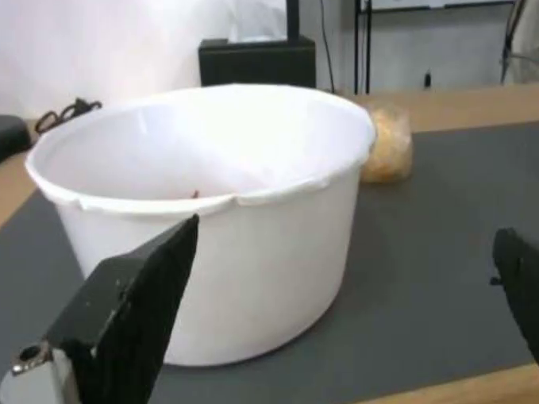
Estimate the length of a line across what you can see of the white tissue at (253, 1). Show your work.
Physical span ≈ 10.1 cm
Edges: (226, 3), (285, 0)
Span in the image = √((285 − 226)² + (3 − 0)²) = 59 px
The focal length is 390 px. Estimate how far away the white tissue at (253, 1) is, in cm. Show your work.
Distance from the camera = focal length × physical span ÷ span in the image = 390 × 10.1 ÷ 59 = 66.8 cm
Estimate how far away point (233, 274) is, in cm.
20.4
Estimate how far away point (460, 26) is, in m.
3.013
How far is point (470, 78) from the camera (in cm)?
316.6
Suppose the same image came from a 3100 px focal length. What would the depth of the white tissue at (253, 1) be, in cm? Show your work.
Distance from the camera = focal length × physical span ÷ span in the image = 3100 × 10.1 ÷ 59 = 530.7 cm
